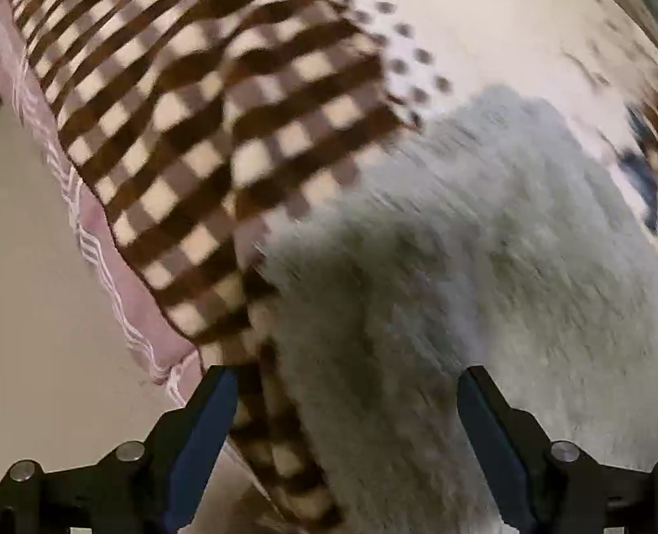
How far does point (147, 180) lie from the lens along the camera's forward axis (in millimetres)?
198

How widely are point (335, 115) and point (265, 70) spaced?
0.156ft

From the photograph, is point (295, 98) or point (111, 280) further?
point (111, 280)

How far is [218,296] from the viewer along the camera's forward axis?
0.196 meters

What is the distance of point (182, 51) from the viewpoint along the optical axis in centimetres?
19.7

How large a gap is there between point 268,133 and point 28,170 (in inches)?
28.98

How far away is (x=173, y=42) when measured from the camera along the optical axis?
198 mm

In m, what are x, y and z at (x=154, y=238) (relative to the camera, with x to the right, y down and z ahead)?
(-0.093, -0.015, 0.199)

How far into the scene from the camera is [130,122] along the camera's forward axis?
19.9 centimetres

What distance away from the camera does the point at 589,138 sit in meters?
0.219

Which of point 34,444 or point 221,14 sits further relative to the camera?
point 34,444

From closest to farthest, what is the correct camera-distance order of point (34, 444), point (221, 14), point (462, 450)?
point (462, 450) → point (221, 14) → point (34, 444)

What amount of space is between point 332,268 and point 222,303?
59 millimetres

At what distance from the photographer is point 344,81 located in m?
0.198

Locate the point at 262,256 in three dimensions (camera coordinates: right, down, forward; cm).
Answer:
(-3.2, -0.5, 18.9)

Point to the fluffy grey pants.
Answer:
[505,293]

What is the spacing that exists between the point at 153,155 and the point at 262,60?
0.259 feet

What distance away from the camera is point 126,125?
0.655 feet
